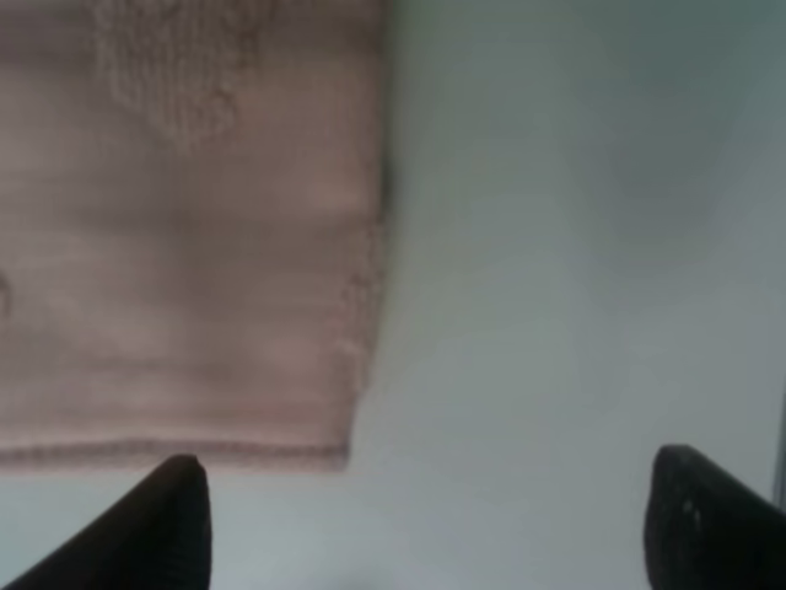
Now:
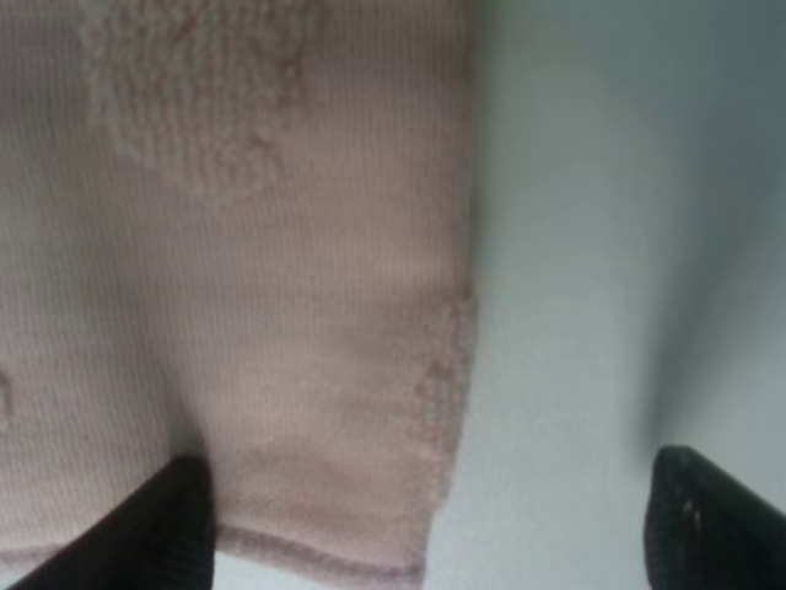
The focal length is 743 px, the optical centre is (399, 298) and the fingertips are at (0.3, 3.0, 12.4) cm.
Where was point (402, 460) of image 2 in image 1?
[331, 356]
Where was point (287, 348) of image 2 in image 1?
[239, 265]
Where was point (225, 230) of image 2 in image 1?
[193, 162]
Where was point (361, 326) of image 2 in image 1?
[297, 245]
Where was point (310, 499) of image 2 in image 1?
[253, 397]
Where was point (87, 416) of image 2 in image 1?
[72, 322]
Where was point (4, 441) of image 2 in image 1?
[1, 342]
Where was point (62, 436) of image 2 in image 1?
[51, 340]
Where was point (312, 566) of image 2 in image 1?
[258, 457]
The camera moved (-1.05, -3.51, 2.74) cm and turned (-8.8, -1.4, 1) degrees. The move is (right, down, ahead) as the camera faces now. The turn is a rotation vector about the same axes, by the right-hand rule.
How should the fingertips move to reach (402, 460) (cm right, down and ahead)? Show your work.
Same point in image 1: (331, 356)
Lens distortion: small
With the camera's turn undone = (331, 356) rotated by (8.8, 1.4, -1) degrees = (349, 243)
Parallax in y = 243 - 460 = -217 px
Pixels from centre = 243 - 298 = -55 px
Depth = (focal length * move down - pixels from centre * move ahead) / parallax = (743 * (-3.51) - (-55) * 2.74) / (-217) = (-2607.93 - (-150.7)) / (-217) = -2457.23 / (-217) = 11.3 cm
Right of the camera = (x - centre x) * depth / focal length = (402 - 399) * 11.3 / 743 = 0.0 cm
Down from the camera = (y - centre y) * depth / focal length = (460 - 298) * 11.3 / 743 = 2.5 cm
Offset = (right, down, depth) - fingertips = (0.0, 2.5, 11.3) - (0.3, 3.0, 12.4) = (-0.3, -0.5, -1.1) cm
Between the fingers? yes
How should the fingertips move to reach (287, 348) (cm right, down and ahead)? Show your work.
Same point in image 1: (239, 265)
Lens distortion: small
With the camera's turn undone = (239, 265) rotated by (8.8, 1.4, -1) degrees = (254, 152)
Parallax in y = 152 - 348 = -196 px
Pixels from centre = 152 - 298 = -146 px
Depth = (focal length * move down - pixels from centre * move ahead) / parallax = (743 * (-3.51) - (-146) * 2.74) / (-196) = (-2607.93 - (-400.04)) / (-196) = -2207.89 / (-196) = 11.3 cm
Right of the camera = (x - centre x) * depth / focal length = (287 - 399) * 11.3 / 743 = -1.7 cm
Down from the camera = (y - centre y) * depth / focal length = (348 - 298) * 11.3 / 743 = 0.8 cm
Offset = (right, down, depth) - fingertips = (-1.7, 0.8, 11.3) - (0.3, 3.0, 12.4) = (-2.0, -2.2, -1.1) cm
Between the fingers? no
